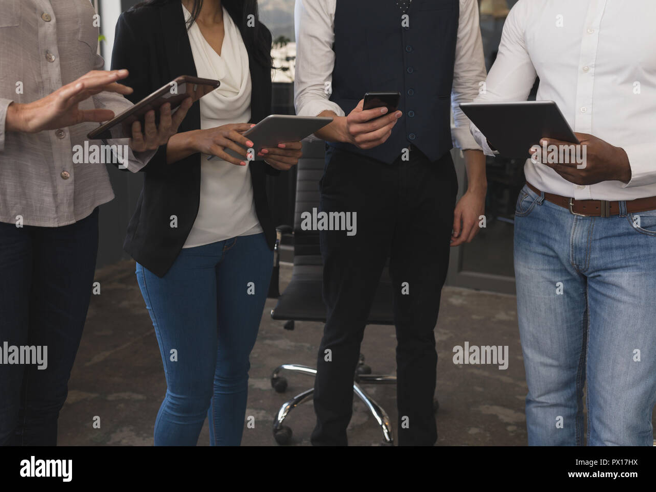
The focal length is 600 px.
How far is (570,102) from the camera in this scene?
1234 millimetres

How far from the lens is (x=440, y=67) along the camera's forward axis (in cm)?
155

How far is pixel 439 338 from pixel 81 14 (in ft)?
7.92

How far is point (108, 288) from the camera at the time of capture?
3.89 meters

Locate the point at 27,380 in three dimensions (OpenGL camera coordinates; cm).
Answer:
(-64, -29, -127)

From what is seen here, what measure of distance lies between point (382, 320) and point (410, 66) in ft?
2.82

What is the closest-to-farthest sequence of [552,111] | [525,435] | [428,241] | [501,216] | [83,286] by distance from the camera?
1. [552,111]
2. [83,286]
3. [428,241]
4. [525,435]
5. [501,216]

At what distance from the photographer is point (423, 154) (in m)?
1.54

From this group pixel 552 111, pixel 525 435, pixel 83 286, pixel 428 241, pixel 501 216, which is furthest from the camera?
pixel 501 216

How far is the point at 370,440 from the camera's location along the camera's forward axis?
220 centimetres

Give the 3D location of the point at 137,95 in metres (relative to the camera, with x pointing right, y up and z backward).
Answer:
(-0.41, 0.33, -1.29)

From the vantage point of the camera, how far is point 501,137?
3.98ft

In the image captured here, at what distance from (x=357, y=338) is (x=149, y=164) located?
0.73 metres

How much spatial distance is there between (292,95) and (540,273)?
3.40 meters

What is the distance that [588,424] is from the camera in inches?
53.0

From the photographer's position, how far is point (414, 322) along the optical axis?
1.65 m

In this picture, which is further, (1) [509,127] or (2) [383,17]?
(2) [383,17]

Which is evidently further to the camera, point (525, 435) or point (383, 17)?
point (525, 435)

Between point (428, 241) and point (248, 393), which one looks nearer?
point (428, 241)

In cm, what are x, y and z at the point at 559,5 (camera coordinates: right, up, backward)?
(49, 50, -125)

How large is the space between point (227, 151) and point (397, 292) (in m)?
0.64

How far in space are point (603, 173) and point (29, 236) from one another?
1.13 metres

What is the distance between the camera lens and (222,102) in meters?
1.37
